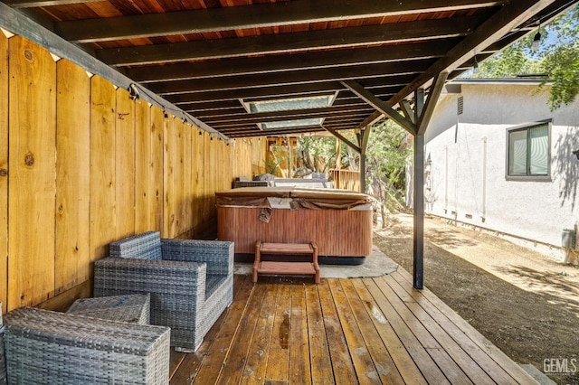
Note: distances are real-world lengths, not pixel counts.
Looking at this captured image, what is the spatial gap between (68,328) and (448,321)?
2.96 m

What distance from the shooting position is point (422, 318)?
259 centimetres

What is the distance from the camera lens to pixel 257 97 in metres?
3.56

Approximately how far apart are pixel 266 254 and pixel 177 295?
2.01 meters

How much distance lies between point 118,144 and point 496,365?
11.6 ft

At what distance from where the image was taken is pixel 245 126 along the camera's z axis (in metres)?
5.50

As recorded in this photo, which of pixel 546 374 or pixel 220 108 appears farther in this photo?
pixel 220 108

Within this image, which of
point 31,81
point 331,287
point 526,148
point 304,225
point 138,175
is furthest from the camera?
point 526,148

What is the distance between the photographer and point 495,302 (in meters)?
3.64

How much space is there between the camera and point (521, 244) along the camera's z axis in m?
6.30

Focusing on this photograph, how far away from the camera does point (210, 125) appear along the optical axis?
203 inches

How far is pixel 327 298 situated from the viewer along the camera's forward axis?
299cm

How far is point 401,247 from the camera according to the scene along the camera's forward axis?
643 cm

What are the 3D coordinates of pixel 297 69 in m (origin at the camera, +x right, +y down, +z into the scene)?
(0.08, -1.26, 2.68)

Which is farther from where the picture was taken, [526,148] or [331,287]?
[526,148]

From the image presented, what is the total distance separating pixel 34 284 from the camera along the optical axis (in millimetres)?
1611

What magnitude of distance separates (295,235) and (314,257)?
55 cm

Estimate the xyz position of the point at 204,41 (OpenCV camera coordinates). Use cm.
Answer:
(-74, -131, 228)

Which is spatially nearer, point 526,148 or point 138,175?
point 138,175

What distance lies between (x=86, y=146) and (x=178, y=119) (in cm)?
180

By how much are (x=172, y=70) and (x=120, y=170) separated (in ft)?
3.70

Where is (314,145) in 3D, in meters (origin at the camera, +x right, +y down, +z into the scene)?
(1.26, -2.40, 13.31)

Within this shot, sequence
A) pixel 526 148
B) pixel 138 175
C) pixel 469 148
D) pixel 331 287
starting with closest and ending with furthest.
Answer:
pixel 138 175 < pixel 331 287 < pixel 526 148 < pixel 469 148
